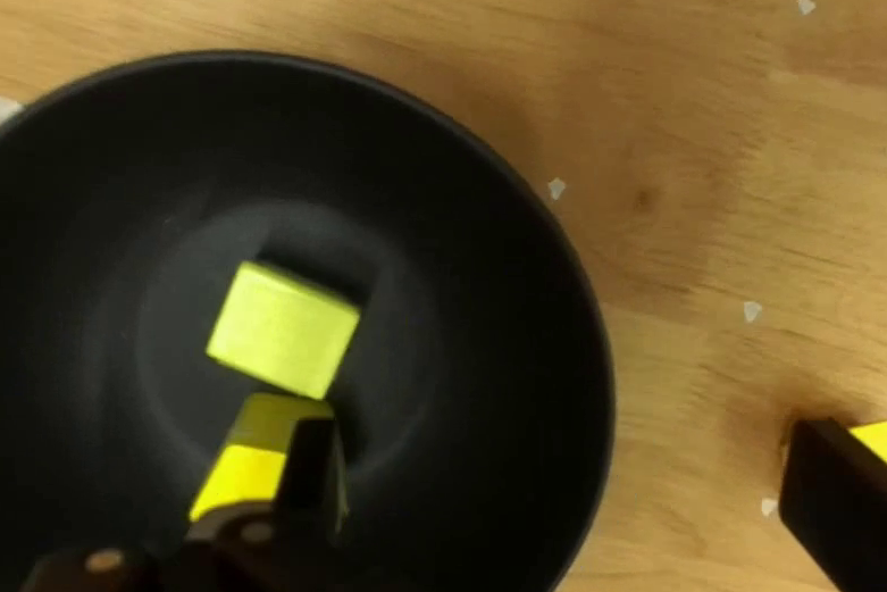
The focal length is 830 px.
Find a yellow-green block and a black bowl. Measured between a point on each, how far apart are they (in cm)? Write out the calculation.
Yellow-green block: pixel (287, 322), depth ~ 21.9 cm
Black bowl: pixel (197, 163), depth ~ 22.3 cm
Difference in the image plane ~ 4.9 cm
Depth difference = 22.3 - 21.9 = 0.4 cm
Total distance = sqrt(difference in the image plane**2 + depth difference**2) = sqrt(4.9**2 + 0.4**2) = 4.9 cm
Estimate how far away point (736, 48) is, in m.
0.230
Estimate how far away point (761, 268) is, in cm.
25.2
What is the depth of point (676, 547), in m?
0.284
